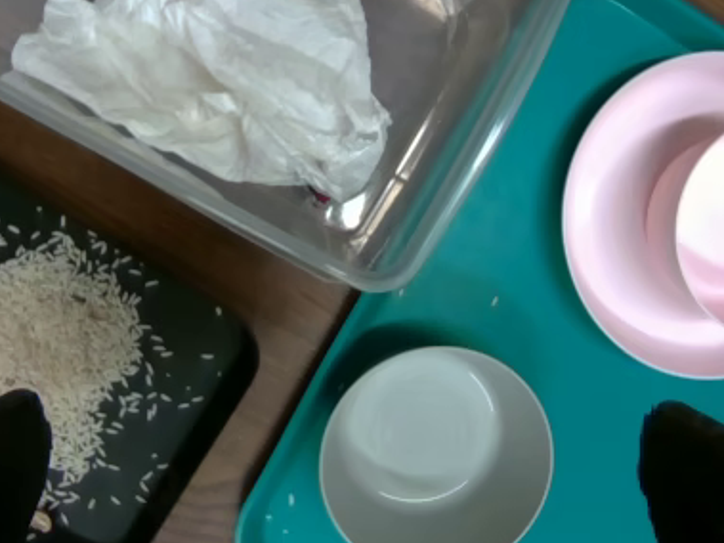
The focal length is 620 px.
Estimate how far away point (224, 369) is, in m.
0.347
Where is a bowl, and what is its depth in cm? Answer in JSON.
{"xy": [436, 446], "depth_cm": 35.7}
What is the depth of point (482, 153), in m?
0.253
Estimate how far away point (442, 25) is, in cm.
35.1
